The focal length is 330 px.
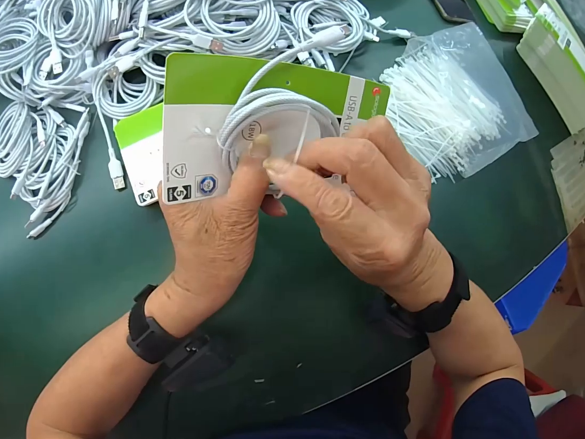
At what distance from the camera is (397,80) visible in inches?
14.47

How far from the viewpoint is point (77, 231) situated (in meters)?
0.321

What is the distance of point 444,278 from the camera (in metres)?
0.261

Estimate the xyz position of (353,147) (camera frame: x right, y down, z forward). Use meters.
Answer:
(0.034, -0.039, 0.177)

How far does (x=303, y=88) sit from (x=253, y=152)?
2.35 inches

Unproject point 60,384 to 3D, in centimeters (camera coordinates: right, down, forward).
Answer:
(-20.3, 15.1, 21.9)

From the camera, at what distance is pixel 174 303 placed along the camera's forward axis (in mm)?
232

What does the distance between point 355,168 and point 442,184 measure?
23.9cm

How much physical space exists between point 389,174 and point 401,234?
0.110 ft

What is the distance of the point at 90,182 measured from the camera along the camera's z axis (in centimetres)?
33.1

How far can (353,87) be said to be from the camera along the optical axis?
0.792 ft

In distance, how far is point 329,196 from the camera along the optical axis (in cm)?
18.4

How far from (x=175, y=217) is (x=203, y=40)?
8.11 inches

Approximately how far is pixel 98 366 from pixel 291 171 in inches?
8.83

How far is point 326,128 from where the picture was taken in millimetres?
204

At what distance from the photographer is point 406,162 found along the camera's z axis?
0.189 metres

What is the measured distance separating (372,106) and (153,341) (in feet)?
0.846

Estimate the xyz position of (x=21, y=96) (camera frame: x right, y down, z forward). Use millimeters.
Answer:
(-319, -164, 287)
